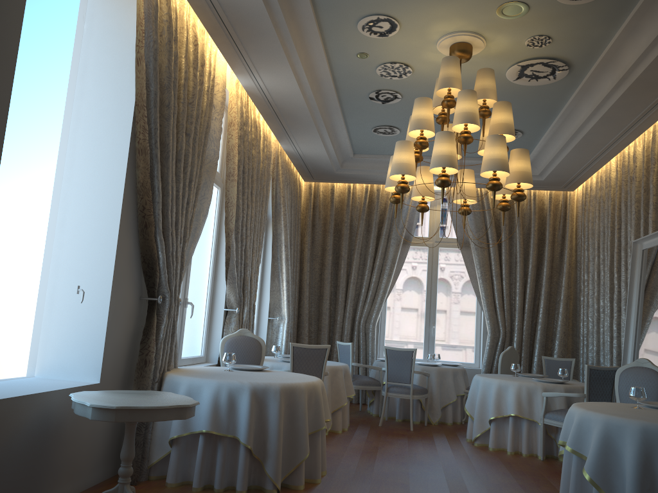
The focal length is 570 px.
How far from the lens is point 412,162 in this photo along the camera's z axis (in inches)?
213

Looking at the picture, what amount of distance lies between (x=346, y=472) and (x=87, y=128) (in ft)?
12.3

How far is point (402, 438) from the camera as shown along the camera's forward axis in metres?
7.16

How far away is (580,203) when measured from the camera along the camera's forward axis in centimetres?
1030

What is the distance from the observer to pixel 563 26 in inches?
215

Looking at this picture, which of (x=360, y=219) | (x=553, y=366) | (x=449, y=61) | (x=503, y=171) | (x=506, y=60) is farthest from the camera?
(x=360, y=219)

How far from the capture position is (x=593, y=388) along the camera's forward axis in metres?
6.09

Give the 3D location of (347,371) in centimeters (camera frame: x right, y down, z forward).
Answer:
(25, 165, 754)

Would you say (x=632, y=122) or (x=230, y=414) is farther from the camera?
(x=632, y=122)

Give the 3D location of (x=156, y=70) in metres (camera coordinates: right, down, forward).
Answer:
(-1.40, -1.44, 4.64)

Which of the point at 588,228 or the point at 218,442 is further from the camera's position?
the point at 588,228

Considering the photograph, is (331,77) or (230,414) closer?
(230,414)

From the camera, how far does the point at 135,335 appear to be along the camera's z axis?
4842 millimetres

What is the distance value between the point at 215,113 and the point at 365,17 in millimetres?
1926

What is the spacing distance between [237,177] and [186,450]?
354cm

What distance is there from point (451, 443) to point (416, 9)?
4.99 metres

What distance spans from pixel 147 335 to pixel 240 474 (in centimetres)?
138

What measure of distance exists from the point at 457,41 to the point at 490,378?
13.1 feet

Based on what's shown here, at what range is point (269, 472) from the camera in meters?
4.40

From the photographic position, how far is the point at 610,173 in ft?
28.7

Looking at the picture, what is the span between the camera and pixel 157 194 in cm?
471

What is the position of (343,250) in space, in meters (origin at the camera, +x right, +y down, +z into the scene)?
(0.27, 0.08, 10.64)

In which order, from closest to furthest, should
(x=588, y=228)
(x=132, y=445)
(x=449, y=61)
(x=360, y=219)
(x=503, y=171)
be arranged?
1. (x=132, y=445)
2. (x=503, y=171)
3. (x=449, y=61)
4. (x=588, y=228)
5. (x=360, y=219)
